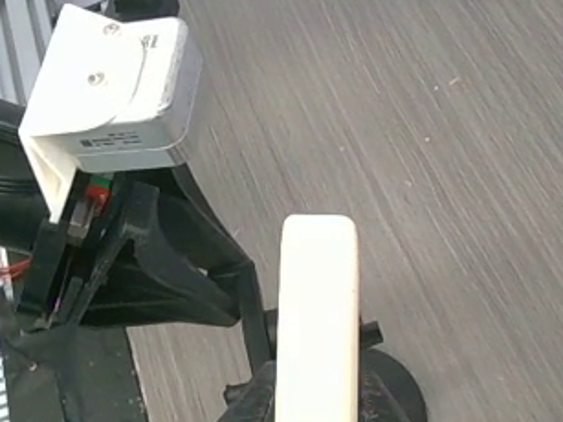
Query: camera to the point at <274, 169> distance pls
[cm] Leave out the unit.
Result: 62.6
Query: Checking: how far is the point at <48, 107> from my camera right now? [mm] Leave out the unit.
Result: 221
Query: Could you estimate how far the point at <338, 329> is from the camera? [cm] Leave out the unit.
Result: 10.3
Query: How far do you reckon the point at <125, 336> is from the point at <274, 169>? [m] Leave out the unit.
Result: 0.187
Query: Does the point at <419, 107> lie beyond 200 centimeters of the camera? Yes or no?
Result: No.
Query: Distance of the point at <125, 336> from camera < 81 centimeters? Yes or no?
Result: Yes.
